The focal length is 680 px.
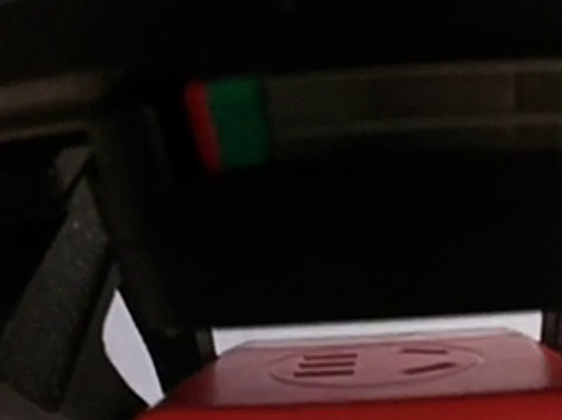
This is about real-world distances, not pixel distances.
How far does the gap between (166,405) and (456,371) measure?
0.04 m

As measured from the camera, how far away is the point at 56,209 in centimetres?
7.0

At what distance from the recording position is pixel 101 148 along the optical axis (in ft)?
0.15

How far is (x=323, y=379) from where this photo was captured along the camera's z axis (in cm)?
8.4

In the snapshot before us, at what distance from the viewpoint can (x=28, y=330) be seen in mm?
62

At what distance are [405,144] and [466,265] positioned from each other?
0.01m

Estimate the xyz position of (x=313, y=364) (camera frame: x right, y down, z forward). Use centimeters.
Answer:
(0.5, 2.2, 9.6)

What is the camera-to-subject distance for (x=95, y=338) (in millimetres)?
75

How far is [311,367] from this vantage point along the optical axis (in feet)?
0.31

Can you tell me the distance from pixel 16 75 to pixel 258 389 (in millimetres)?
53

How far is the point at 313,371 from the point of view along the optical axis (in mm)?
90

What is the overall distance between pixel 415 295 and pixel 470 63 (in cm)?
1.8

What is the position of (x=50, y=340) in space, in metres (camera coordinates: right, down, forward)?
(-0.024, 0.013, 0.066)

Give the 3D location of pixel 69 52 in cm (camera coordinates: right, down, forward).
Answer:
(-1.3, -1.0, 4.1)

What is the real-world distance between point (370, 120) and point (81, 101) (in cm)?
2.2

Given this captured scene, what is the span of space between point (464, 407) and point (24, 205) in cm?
5.2

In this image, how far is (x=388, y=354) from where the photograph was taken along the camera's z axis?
0.10 m

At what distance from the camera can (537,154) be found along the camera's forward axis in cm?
4.1
